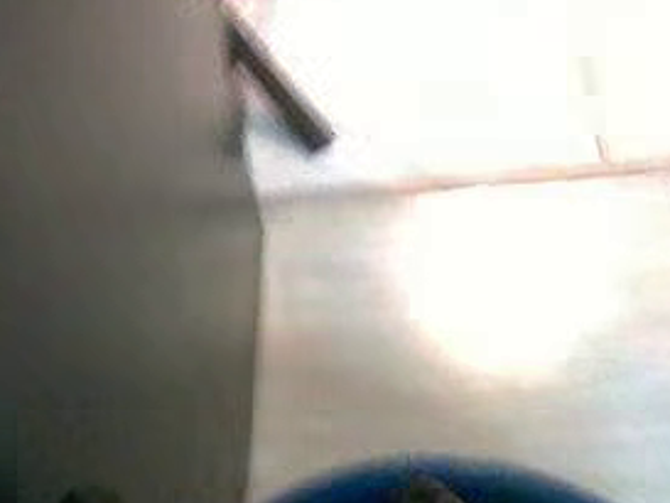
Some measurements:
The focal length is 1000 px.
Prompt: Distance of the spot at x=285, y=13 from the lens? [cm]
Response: 105

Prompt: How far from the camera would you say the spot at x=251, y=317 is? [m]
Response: 0.78

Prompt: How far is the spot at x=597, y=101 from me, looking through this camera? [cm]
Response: 95

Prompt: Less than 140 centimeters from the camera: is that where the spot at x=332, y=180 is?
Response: yep

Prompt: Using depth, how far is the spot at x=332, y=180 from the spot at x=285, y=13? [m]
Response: 0.23

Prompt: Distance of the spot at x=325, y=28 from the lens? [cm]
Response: 103

